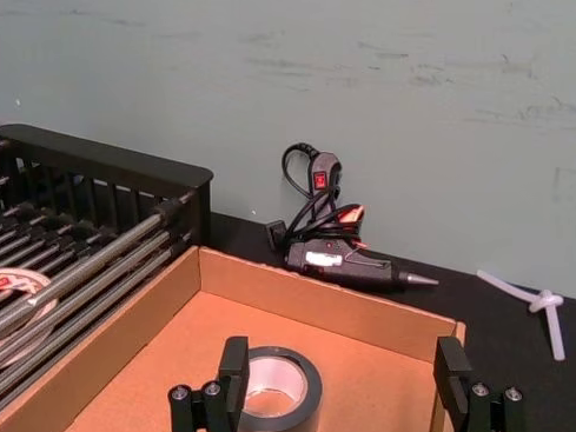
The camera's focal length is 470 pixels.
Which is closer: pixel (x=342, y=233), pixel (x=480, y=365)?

pixel (x=480, y=365)

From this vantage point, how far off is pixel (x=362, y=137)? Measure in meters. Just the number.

0.383

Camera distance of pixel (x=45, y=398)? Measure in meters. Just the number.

0.243

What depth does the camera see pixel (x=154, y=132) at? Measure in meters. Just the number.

0.473

